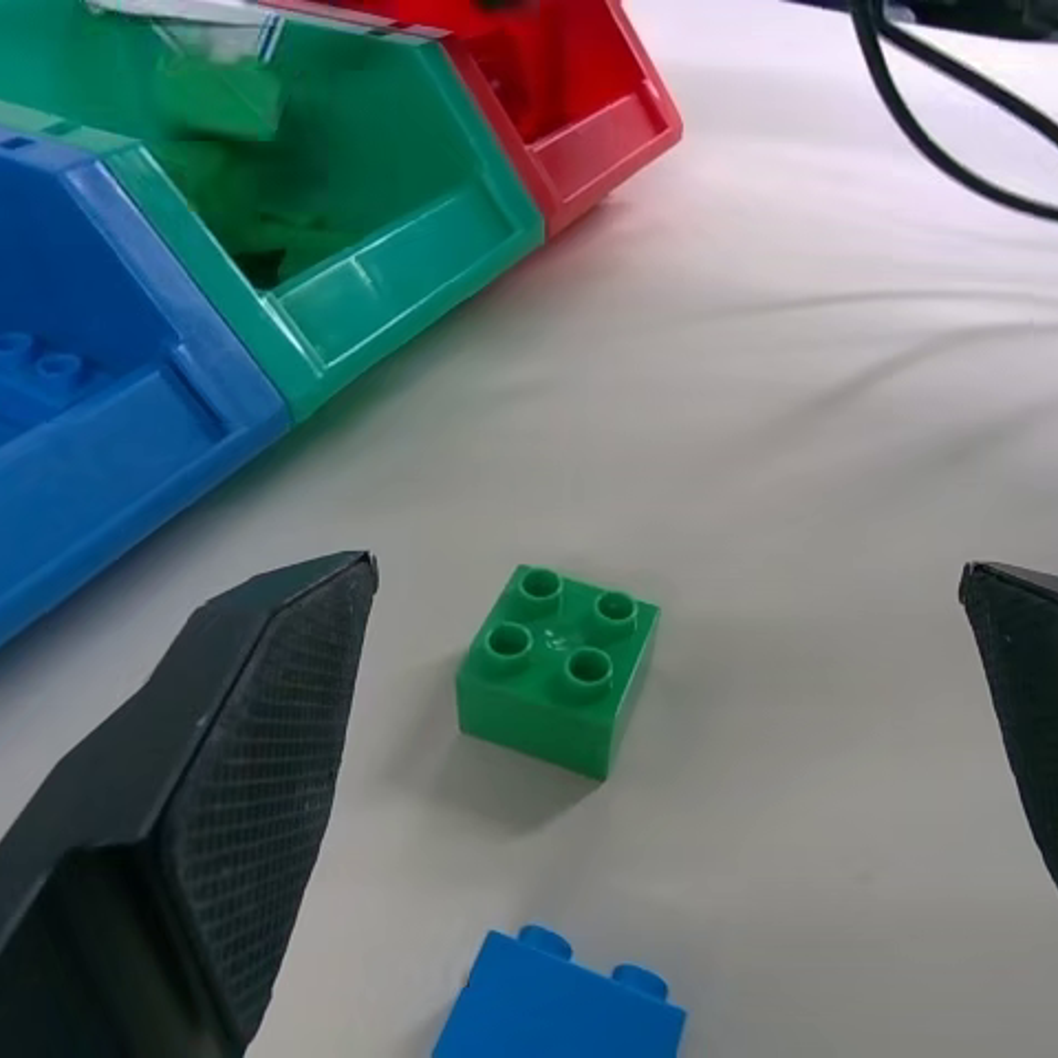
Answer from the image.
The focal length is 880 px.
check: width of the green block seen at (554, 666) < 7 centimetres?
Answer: yep
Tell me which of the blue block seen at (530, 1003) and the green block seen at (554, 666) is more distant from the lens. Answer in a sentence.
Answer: Between the blue block seen at (530, 1003) and the green block seen at (554, 666), the greater distance from the camera belongs to the green block.
